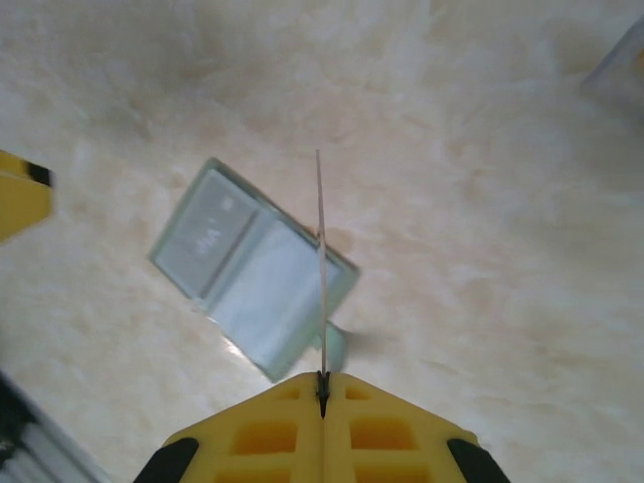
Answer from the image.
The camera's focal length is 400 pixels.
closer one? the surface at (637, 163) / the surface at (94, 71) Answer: the surface at (637, 163)
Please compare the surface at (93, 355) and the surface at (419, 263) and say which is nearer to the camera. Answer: the surface at (419, 263)
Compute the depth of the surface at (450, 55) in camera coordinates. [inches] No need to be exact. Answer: about 10 inches
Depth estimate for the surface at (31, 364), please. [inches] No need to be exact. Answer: about 15 inches
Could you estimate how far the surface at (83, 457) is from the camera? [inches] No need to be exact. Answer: about 14 inches
